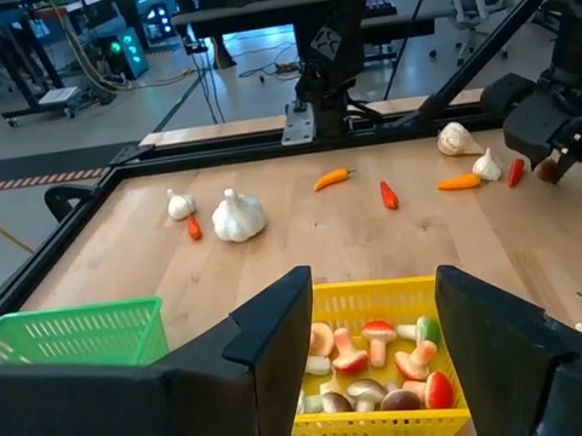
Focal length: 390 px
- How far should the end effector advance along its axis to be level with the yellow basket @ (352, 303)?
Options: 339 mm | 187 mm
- 187 mm
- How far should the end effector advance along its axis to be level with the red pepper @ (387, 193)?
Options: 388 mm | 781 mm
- 388 mm
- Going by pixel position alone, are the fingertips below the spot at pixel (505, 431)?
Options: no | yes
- no
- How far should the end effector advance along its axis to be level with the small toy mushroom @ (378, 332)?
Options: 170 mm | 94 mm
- 170 mm
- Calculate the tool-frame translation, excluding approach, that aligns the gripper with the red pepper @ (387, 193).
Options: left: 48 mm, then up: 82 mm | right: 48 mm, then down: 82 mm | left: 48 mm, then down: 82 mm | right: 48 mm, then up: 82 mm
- right: 48 mm, then down: 82 mm
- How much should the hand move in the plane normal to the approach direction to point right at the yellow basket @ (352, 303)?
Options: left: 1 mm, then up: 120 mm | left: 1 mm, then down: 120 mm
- left: 1 mm, then down: 120 mm
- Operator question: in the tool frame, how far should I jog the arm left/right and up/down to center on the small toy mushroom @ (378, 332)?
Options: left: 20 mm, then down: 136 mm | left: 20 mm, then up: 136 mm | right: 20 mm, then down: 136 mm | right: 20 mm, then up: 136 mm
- right: 20 mm, then down: 136 mm
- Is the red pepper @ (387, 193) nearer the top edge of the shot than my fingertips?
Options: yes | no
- yes
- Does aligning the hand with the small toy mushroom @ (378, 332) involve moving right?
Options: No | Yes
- Yes
